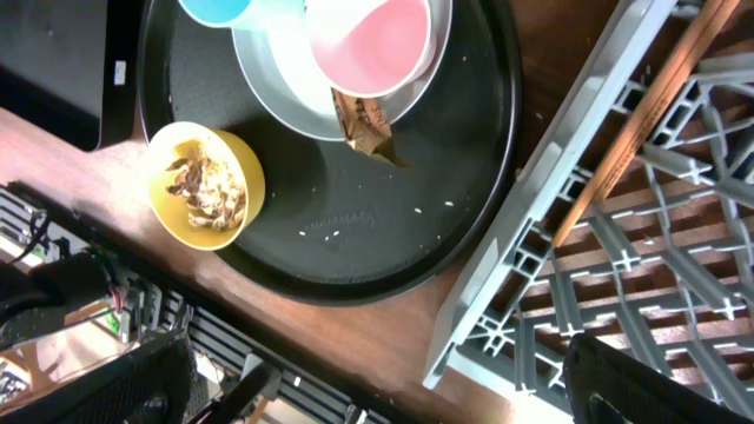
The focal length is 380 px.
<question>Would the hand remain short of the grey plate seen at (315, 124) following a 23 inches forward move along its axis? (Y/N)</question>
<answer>N</answer>
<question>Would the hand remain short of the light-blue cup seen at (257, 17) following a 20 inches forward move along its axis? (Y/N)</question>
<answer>N</answer>
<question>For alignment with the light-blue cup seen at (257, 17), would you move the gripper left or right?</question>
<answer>left</answer>
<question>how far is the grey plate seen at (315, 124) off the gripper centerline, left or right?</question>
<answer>53 millimeters left</answer>
